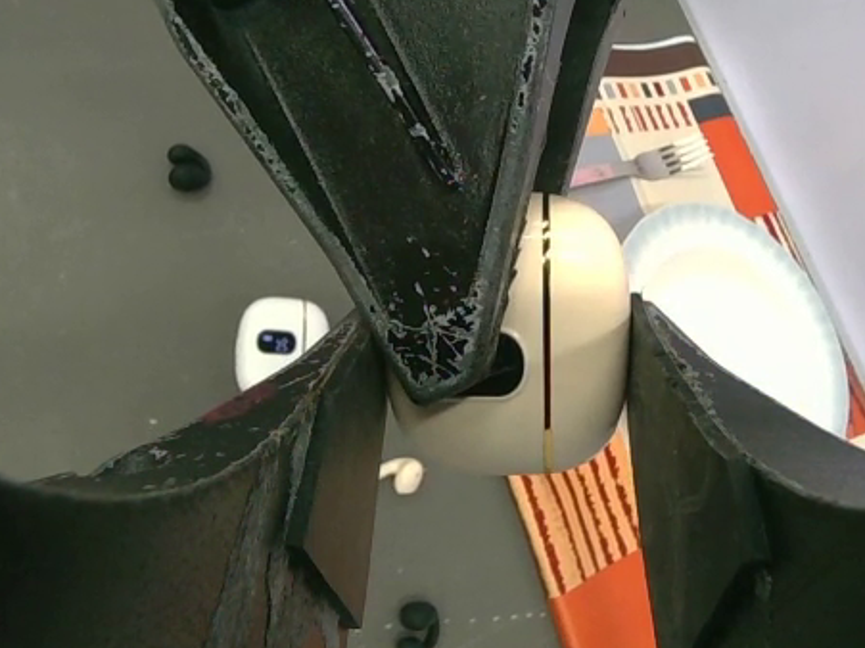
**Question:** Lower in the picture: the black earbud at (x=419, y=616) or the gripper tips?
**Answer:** The black earbud at (x=419, y=616)

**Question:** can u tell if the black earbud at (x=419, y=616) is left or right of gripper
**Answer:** Left

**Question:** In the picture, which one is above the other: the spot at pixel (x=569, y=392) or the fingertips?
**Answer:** The fingertips

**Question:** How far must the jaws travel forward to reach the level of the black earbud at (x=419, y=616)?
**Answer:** 0.2 inches

